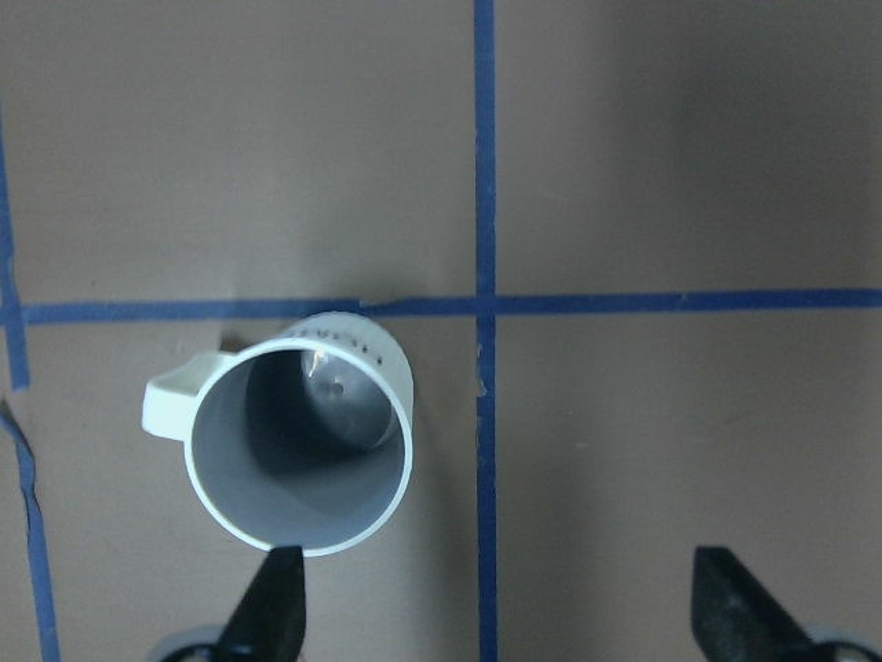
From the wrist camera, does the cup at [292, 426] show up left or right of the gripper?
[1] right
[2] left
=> [2]
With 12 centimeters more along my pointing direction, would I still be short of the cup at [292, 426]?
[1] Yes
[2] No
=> [1]
